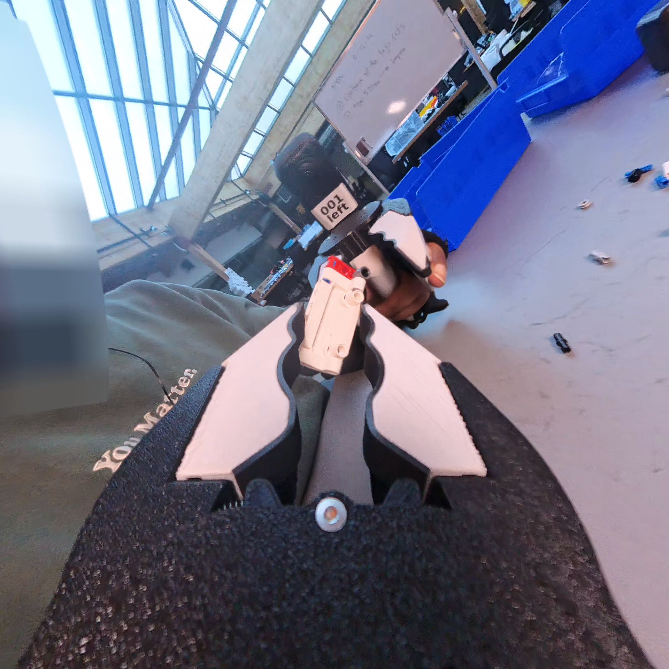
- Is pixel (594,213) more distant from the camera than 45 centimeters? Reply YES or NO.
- NO
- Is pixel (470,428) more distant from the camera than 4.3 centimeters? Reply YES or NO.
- YES
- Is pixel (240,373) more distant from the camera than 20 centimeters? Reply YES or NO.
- NO
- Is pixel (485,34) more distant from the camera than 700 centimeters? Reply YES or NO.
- NO
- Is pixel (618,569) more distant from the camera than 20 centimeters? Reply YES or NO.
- NO
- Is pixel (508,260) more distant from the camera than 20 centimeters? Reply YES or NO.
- YES
